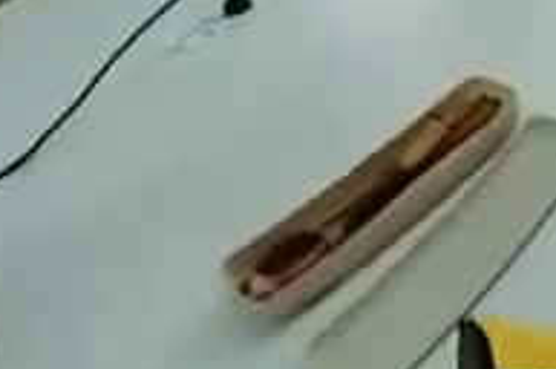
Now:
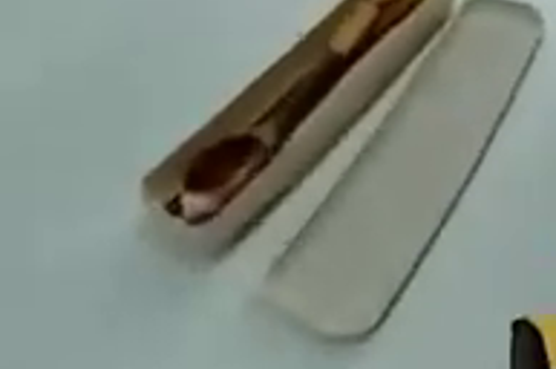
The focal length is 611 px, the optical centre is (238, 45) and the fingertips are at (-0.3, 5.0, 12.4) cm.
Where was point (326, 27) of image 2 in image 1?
[399, 143]
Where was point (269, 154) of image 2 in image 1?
[330, 248]
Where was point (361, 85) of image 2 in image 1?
[423, 195]
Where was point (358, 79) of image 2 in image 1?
[421, 189]
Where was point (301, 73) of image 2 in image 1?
[370, 182]
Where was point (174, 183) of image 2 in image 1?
[248, 268]
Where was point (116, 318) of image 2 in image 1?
out of view
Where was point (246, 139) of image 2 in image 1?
[314, 236]
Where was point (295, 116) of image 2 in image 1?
[358, 219]
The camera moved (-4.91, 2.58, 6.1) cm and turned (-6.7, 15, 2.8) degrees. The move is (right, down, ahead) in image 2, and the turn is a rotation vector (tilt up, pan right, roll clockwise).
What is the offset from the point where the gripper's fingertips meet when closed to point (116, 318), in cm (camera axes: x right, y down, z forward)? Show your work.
In image 1: out of view, so can't triangulate
Depth ≈ 26.2 cm
Right of the camera ≈ -5.7 cm
Down from the camera ≈ 12.8 cm
Offset = (right, down, depth) - fingertips = (-5.7, 12.8, 26.2) - (-0.3, 5.0, 12.4) = (-5.4, 7.8, 13.8) cm
Is that point where the fingertips would close? no
